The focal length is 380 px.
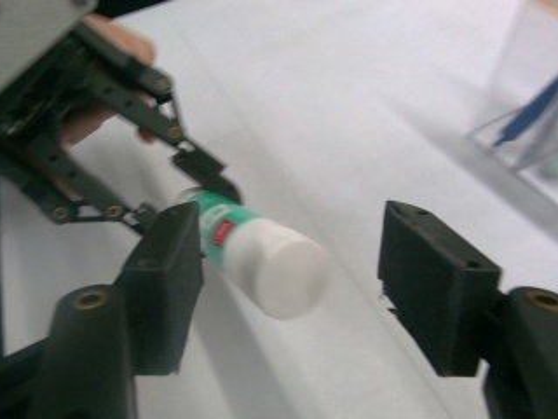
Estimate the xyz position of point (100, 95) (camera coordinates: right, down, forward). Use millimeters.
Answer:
(-78, -50, 160)

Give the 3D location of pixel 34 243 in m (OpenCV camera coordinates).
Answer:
(-0.172, 0.024, 0.255)

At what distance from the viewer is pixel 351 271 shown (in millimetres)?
225

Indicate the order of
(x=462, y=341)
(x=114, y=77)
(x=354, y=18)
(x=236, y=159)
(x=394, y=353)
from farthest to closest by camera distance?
(x=354, y=18), (x=236, y=159), (x=394, y=353), (x=114, y=77), (x=462, y=341)

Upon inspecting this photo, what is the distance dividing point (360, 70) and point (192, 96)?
14.8 cm

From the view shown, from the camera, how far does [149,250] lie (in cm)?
7.6

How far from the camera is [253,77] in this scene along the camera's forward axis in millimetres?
340

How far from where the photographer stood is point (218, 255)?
13.7 cm

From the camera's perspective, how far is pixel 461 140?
0.275 metres

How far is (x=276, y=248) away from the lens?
4.69 inches

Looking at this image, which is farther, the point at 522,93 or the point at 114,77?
the point at 522,93

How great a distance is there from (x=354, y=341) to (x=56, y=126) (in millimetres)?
179

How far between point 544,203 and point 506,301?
21.1cm

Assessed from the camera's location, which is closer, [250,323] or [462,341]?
[462,341]

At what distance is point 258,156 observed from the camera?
0.285 m

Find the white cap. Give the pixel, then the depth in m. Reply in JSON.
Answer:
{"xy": [285, 266], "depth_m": 0.121}

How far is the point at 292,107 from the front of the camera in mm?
313

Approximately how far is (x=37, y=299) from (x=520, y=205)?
30.7 cm
